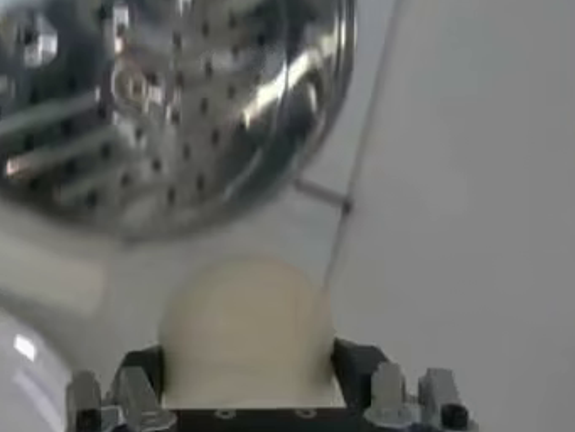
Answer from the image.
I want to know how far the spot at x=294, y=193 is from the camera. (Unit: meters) about 0.579 meters
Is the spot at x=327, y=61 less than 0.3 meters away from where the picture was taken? no
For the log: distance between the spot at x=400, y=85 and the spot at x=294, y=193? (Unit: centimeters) about 17.9 centimeters
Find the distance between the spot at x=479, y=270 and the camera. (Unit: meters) about 0.609 meters
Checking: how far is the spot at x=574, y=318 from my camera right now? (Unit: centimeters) about 64.5 centimeters
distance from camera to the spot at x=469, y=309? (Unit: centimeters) about 59.9 centimeters
